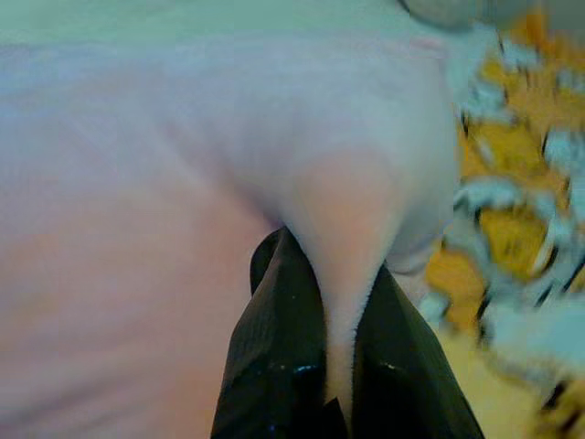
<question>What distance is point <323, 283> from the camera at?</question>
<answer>6.6 cm.</answer>
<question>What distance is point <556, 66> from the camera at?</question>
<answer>83.4 cm.</answer>
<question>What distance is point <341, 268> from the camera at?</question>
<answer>6.7 cm.</answer>
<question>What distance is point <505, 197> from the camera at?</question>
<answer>47.6 cm.</answer>
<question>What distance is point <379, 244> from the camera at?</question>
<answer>6.9 cm.</answer>
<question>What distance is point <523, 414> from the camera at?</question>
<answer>26.0 cm.</answer>
